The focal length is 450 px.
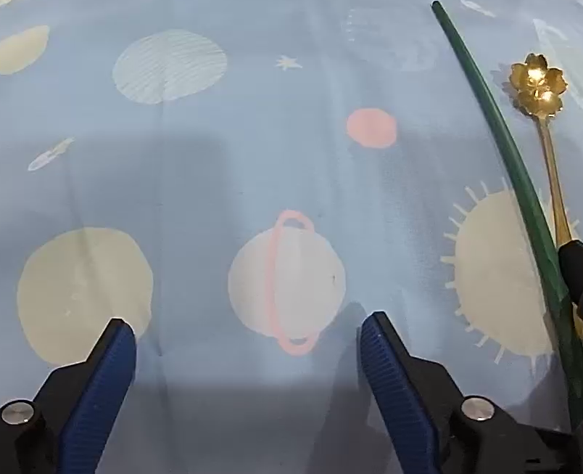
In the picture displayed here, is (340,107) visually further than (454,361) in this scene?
Yes

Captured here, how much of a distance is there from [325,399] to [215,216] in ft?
0.217

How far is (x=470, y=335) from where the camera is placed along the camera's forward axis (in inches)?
5.02

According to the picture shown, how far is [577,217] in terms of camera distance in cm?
14.8

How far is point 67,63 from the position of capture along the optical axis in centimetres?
17.0

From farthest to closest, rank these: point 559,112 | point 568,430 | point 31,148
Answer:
point 559,112
point 31,148
point 568,430

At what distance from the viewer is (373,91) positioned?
169 millimetres

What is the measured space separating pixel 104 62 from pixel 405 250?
0.145m

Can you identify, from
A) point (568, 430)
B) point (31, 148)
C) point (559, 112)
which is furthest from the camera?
point (559, 112)

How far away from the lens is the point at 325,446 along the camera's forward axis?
112mm

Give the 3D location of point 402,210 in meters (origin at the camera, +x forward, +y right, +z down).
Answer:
(0.146, 0.037, -0.009)

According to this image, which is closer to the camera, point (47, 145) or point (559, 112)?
point (47, 145)

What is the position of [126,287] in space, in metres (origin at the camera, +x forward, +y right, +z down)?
(0.129, -0.050, 0.016)

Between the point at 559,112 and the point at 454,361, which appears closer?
the point at 454,361

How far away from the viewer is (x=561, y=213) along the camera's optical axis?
0.148 meters

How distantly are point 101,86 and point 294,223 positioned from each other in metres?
0.100

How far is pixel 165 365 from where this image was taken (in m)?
0.120

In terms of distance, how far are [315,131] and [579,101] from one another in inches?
5.32

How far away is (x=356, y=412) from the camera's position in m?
0.117

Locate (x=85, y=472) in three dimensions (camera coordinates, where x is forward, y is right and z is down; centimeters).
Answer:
(7.3, -3.9, 4.8)

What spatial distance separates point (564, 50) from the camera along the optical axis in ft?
0.633

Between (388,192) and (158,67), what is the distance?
4.15 inches

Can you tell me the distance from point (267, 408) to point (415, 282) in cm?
5.8
